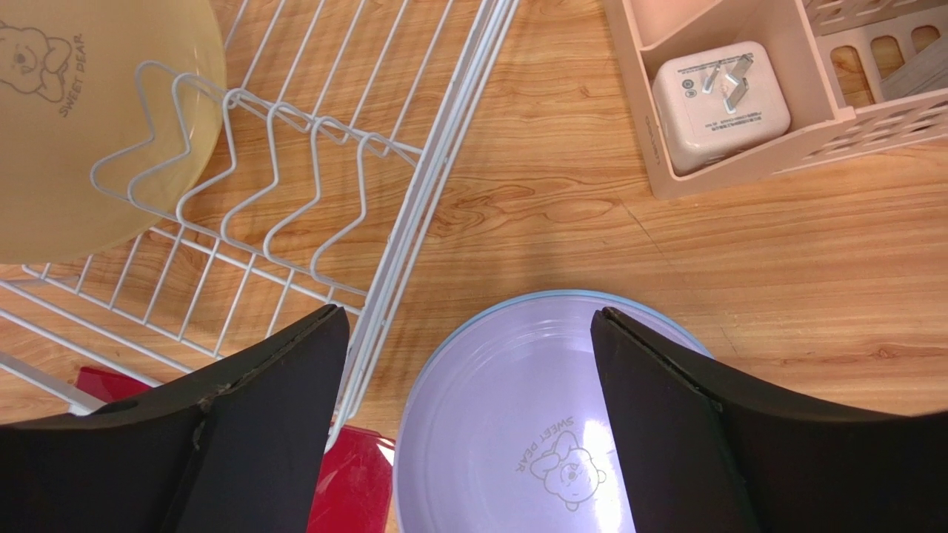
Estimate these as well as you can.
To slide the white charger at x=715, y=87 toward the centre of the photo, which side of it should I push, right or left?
right
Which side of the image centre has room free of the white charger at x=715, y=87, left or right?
left
